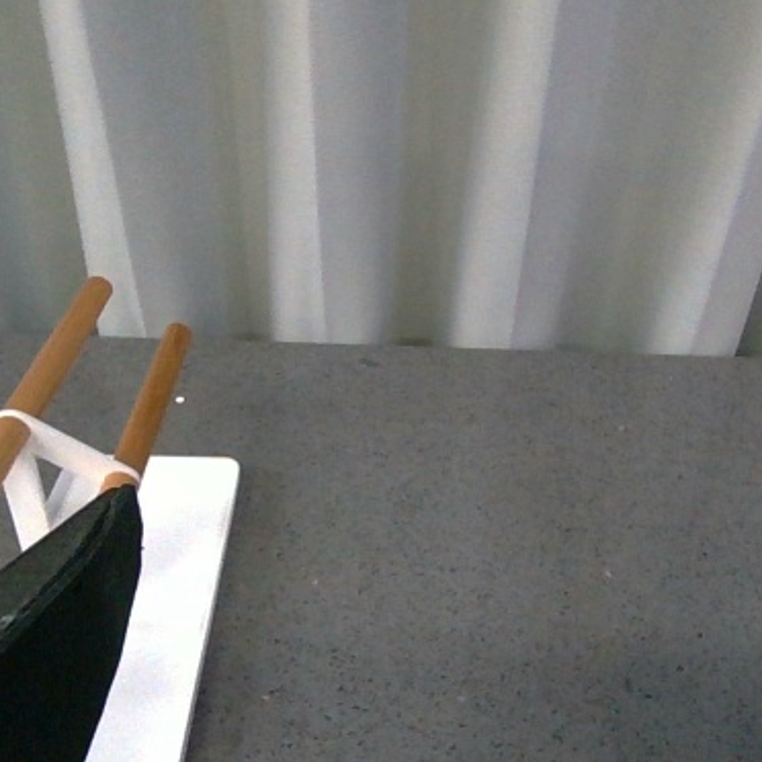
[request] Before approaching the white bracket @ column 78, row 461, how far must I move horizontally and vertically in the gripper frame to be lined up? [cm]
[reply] Aligning the claw with the white bracket @ column 78, row 461 in the gripper's own frame takes 14.0 cm to the left and 14.4 cm down.
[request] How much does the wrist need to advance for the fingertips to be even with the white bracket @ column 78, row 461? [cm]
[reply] Along the tool axis, the white bracket @ column 78, row 461 sits beyond the tool tip by 19.7 cm.
